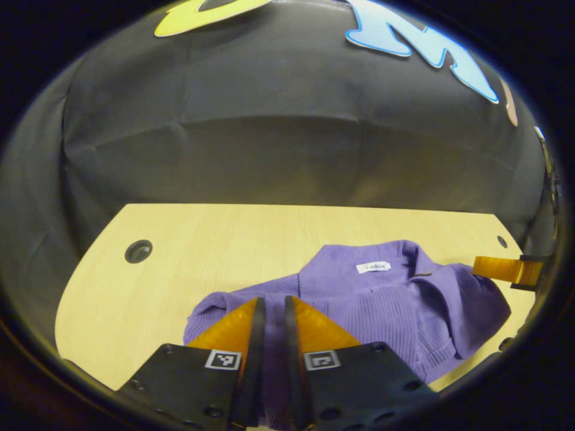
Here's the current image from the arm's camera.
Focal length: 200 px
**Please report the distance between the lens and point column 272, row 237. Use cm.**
30

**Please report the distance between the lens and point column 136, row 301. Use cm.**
17

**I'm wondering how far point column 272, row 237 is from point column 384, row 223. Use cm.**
22

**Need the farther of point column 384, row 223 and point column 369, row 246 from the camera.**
point column 384, row 223

